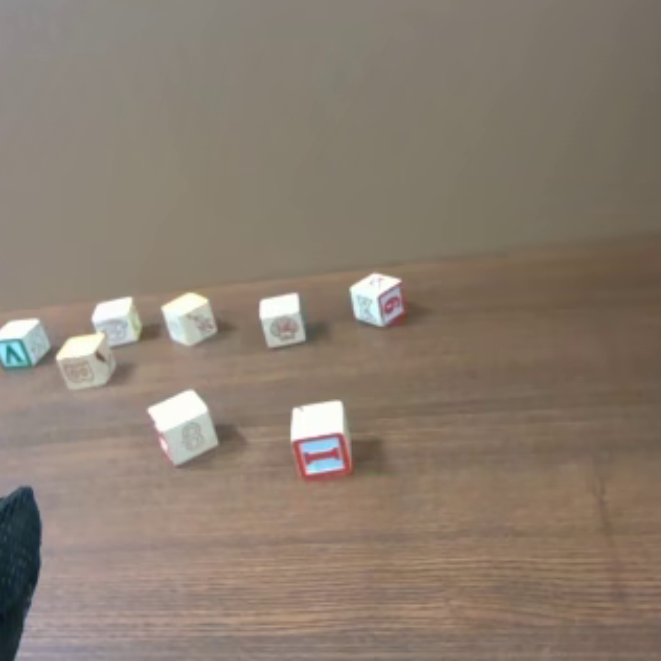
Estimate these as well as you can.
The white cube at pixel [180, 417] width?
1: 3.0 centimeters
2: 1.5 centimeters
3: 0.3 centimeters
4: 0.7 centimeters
1
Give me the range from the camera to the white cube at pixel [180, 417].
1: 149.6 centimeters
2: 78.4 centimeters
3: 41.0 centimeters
3
